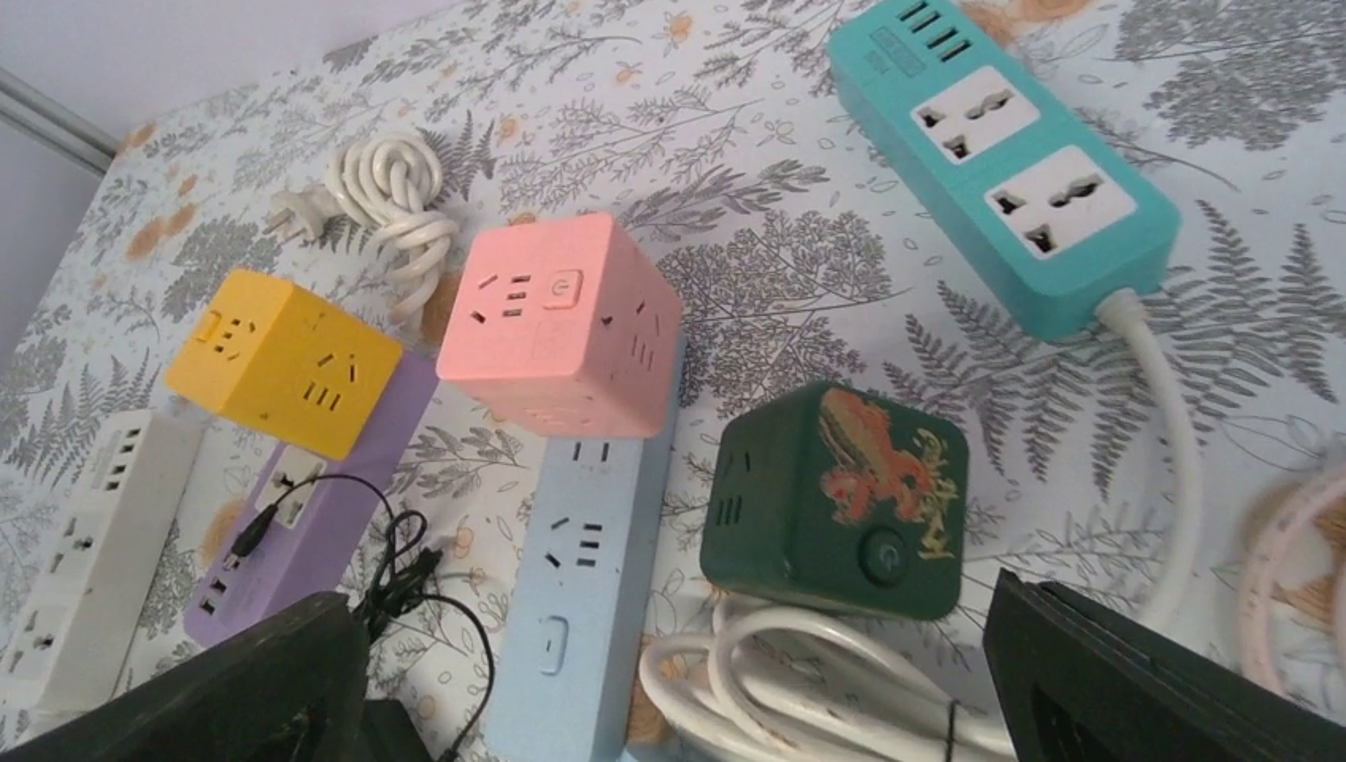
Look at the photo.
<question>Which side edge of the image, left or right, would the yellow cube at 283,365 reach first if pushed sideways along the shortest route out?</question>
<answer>left</answer>
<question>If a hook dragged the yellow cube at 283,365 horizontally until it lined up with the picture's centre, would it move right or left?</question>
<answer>right</answer>
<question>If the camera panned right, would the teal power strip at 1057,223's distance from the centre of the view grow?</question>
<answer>no</answer>
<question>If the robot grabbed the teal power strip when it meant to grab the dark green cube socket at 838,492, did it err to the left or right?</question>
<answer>right</answer>
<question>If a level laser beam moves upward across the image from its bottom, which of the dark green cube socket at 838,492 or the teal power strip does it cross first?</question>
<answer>the dark green cube socket</answer>
